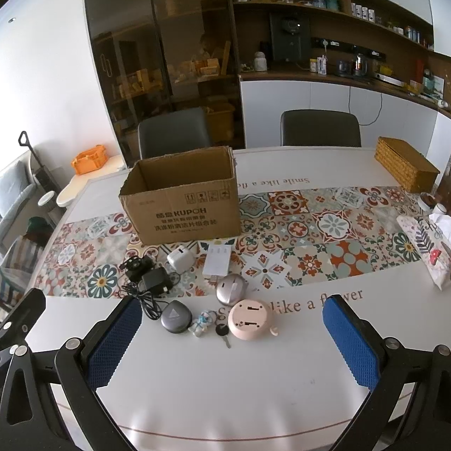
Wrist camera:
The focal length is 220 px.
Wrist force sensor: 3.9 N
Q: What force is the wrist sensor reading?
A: 3.9 N
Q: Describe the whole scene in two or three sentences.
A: A white dining table with a patterned tile-style runner holds an open cardboard box and a cluster of small items, including black cables, white pieces and rounded cases. Two dark chairs stand on the far side, with a glass-fronted cabinet and a counter behind them. Gripper jaws with blue pads reach in from the left and right.
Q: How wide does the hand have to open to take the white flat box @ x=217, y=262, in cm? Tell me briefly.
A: About 4.9 cm across.
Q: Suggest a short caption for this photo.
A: Open cardboard box and small gadgets on a dining table
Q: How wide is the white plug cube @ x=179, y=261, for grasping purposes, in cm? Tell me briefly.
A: Just about 4.9 cm.
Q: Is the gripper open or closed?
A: The gripper is open.
